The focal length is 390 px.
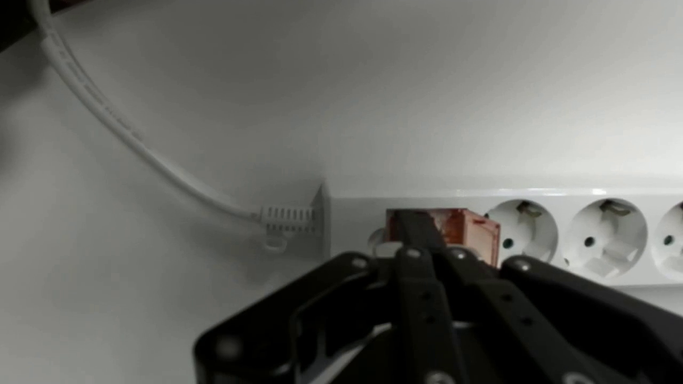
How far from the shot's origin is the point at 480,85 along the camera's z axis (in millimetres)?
202

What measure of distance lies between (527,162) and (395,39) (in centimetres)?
9.7

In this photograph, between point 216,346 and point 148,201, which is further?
point 148,201

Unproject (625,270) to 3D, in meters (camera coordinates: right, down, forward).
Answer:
(0.133, 0.036, 0.184)

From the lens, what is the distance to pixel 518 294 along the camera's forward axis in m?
0.099

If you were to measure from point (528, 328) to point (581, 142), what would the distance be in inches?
6.47

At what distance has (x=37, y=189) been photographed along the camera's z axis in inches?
7.70

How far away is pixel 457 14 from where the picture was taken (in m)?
0.194

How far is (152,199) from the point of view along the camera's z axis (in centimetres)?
20.1

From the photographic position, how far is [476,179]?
0.695 feet

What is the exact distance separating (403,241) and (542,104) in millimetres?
122

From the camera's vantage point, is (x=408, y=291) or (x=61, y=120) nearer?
(x=408, y=291)

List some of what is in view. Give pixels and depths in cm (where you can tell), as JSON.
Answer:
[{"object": "orange-red button", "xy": [451, 218], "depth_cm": 17.7}, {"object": "white cable", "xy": [122, 127]}]

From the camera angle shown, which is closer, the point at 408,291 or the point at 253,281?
the point at 408,291

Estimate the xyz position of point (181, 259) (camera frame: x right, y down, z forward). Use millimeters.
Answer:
(-86, 35, 208)

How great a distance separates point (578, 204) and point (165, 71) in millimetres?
203

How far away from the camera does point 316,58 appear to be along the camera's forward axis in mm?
193

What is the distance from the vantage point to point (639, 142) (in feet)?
0.705
